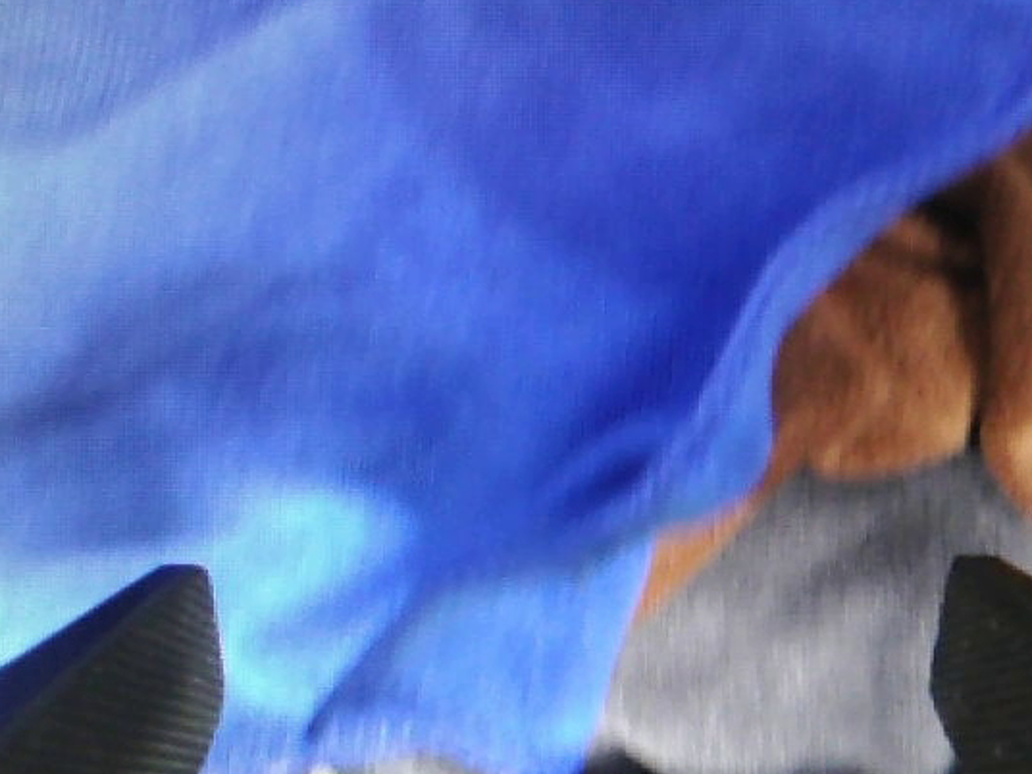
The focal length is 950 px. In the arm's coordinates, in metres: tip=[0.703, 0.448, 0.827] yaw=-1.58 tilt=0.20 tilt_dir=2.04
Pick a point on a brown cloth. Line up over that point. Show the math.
Brown cloth: at (1017, 320)
Going straight down, the gripper lands at: (583, 594)
Offset right in the image ≈ 0.057 m
Offset up in the image ≈ 0.030 m
Image right, in the arm's axes = (cos(yaw), sin(yaw)) = (cos(-1.58), sin(-1.58)) = (-0.009, -1.000)
Image up, in the arm's axes = (-sin(yaw), cos(yaw)) = (1.000, -0.009)
Move = offset right × image right + offset up × image up = 0.057 × (-0.009, -1.000) + 0.030 × (1.000, -0.009) = (0.029, -0.057) m
Goal = tip + move = (0.703, 0.448) + (0.029, -0.057) = (0.732, 0.391) m
Length of the move = √(0.029² + (-0.057)²) = 0.064 m
Lined up before the move (within 0.02 m)? 0.064 ≥ 0.02, so no
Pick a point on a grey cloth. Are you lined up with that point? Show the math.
Grey cloth: at (769, 690)
Going straight down, the gripper lands at: (583, 594)
Offset right in the image ≈ 0.028 m
Offset up in the image ≈ -0.032 m
Image right, in the arm's axes = (cos(yaw), sin(yaw)) = (cos(-1.58), sin(-1.58)) = (-0.009, -1.000)
Image up, in the arm's axes = (-sin(yaw), cos(yaw)) = (1.000, -0.009)
Move = offset right × image right + offset up × image up = 0.028 × (-0.009, -1.000) + (-0.032) × (1.000, -0.009) = (-0.032, -0.028) m
Goal = tip + move = (0.703, 0.448) + (-0.032, -0.028) = (0.671, 0.420) m
Length of the move = √((-0.032)² + (-0.028)²) = 0.043 m
Lined up (within 0.02 m)? 0.043 ≥ 0.02, so no
